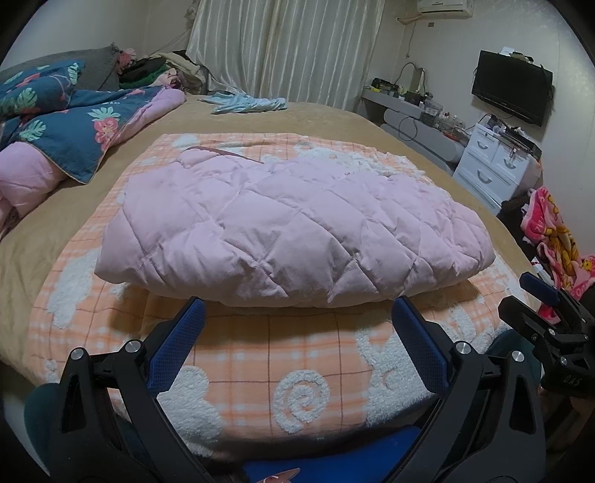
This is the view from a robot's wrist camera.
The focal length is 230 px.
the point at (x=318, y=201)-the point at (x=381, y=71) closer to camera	the point at (x=318, y=201)
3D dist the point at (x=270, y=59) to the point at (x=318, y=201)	274.9 centimetres
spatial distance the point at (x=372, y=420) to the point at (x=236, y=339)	19.6 centimetres
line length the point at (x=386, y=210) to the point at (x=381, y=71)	322.2 centimetres
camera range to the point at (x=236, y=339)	22.9 centimetres
